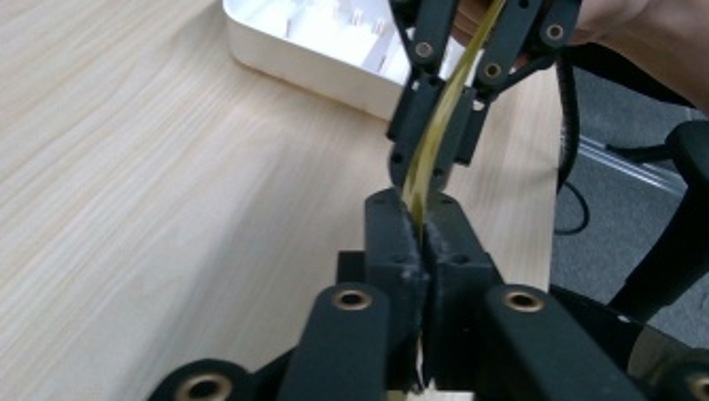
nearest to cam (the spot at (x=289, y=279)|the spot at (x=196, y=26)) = The spot at (x=289, y=279).
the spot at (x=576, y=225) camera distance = 1.228 meters.
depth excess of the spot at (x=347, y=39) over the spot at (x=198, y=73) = 0.067 meters.
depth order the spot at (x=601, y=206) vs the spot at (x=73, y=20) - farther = The spot at (x=601, y=206).
